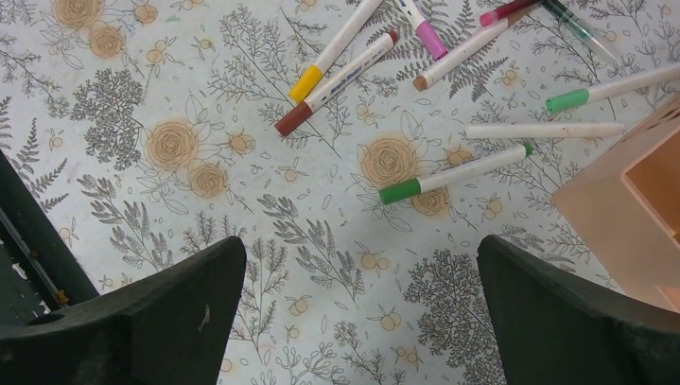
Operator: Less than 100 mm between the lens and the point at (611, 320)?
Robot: yes
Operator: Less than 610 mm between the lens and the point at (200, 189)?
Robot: yes
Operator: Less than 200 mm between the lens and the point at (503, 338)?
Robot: yes
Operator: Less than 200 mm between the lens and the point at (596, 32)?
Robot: no
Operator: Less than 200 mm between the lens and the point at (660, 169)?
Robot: no
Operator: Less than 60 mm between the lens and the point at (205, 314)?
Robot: no
